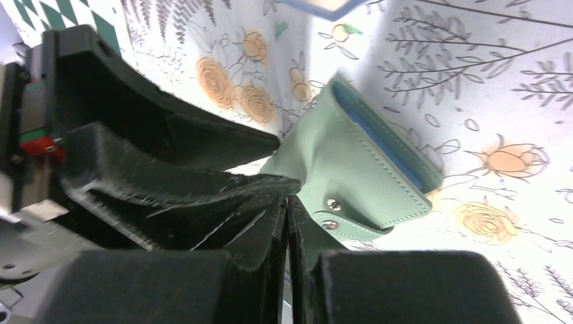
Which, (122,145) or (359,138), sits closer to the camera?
(122,145)

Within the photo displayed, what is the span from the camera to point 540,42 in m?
0.093

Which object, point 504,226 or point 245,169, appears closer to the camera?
point 504,226

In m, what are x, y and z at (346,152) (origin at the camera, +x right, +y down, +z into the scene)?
(0.031, -0.005, 0.152)

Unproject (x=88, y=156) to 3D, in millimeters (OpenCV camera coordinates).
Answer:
(-56, -1, 82)

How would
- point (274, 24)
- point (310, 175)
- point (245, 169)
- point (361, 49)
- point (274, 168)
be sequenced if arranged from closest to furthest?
point (361, 49) < point (274, 24) < point (310, 175) < point (274, 168) < point (245, 169)

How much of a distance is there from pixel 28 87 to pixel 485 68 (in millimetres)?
162

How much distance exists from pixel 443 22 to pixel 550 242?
10.6cm

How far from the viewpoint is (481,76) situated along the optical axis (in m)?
0.109

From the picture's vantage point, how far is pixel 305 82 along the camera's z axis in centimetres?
16.3

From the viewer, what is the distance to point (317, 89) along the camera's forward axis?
0.525 ft

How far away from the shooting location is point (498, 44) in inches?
3.95

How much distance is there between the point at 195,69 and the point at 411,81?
158 millimetres

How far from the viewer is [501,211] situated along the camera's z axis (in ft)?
0.433

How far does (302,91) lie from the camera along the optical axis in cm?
16.7

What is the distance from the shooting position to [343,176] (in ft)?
0.531

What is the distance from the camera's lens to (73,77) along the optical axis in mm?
115

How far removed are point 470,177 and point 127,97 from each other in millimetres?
158

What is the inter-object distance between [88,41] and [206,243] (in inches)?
3.93

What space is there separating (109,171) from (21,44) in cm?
63.2

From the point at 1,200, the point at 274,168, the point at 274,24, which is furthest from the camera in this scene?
the point at 274,168

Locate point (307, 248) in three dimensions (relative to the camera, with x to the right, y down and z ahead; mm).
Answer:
(6, 24, 81)

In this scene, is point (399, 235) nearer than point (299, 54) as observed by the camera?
No
